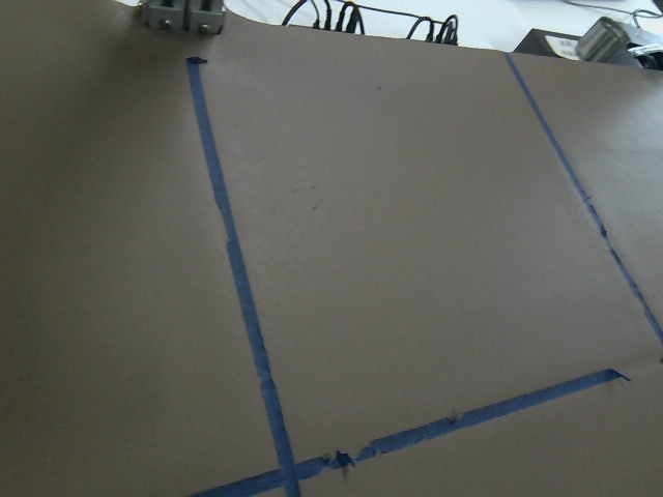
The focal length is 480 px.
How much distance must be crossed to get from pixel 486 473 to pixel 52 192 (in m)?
0.36

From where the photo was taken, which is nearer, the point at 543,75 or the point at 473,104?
the point at 473,104

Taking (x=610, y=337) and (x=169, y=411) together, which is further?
(x=610, y=337)

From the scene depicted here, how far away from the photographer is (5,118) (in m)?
0.34

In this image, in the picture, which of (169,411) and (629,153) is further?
(629,153)

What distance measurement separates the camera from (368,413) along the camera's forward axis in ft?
1.09

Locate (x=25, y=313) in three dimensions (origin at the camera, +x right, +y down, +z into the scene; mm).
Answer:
(-182, 37, 285)

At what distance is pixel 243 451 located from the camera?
293 mm

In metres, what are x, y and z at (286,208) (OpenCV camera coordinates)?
(-0.036, -0.034, 0.385)

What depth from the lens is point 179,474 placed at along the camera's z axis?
0.28 metres

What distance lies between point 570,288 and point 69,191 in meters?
0.43

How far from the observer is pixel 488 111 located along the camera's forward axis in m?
0.54

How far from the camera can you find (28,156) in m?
0.33

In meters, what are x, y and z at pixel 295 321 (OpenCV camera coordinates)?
(-0.026, 0.050, 0.344)

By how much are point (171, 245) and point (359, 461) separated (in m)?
0.19

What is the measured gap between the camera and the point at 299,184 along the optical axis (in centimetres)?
40.0

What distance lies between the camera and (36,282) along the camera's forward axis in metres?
0.29

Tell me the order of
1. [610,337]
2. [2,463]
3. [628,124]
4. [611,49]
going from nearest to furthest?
[2,463] → [610,337] → [628,124] → [611,49]

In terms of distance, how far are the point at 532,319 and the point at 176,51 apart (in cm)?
39.0

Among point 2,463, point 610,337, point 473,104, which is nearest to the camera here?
point 2,463

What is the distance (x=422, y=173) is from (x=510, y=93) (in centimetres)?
20.5

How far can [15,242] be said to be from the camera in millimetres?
301

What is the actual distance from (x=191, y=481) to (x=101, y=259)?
0.494 feet
